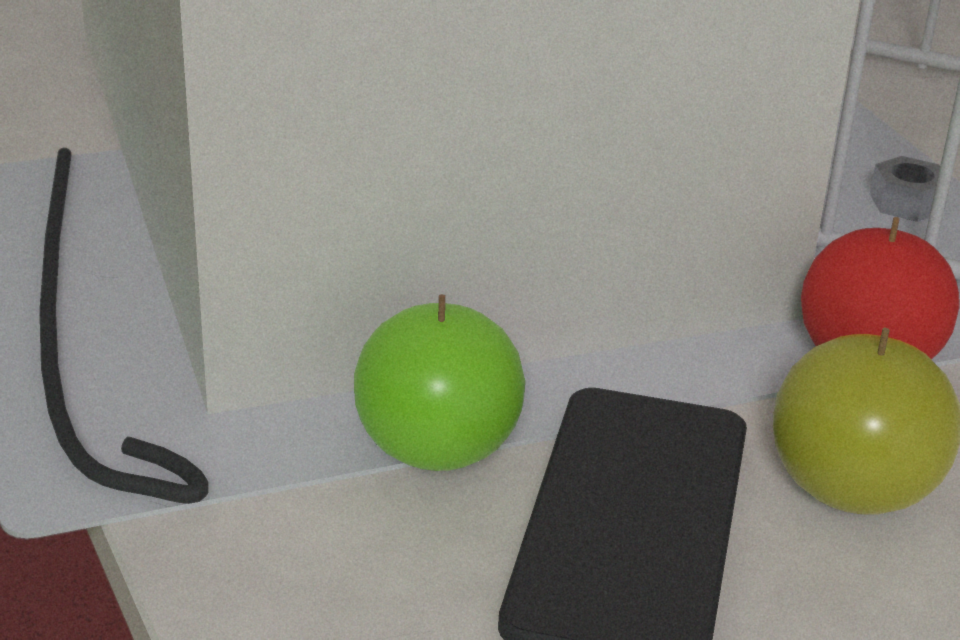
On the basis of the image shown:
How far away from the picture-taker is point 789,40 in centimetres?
61.4

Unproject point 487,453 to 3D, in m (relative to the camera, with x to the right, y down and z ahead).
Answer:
(0.003, 0.049, 0.580)

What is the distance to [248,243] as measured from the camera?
1.916 ft

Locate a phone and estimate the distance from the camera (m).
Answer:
[628,523], 0.560 m

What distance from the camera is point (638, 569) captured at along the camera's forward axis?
540 millimetres

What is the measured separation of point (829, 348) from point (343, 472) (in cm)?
18.3

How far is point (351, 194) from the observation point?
0.587 metres

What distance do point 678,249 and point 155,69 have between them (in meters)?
0.220

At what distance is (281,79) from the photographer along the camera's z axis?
21.80 inches

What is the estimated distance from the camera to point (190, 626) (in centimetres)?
52.4

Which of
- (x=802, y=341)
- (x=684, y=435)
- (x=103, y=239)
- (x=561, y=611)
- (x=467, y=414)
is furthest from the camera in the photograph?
(x=103, y=239)

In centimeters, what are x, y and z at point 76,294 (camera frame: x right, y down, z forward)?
(-17.4, -1.1, 68.7)

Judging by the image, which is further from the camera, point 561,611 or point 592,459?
point 592,459

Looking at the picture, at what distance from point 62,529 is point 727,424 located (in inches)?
9.81

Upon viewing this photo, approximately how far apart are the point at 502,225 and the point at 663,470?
4.45 inches

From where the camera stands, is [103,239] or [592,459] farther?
[103,239]

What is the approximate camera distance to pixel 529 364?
2.151ft

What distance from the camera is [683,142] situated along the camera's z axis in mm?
623
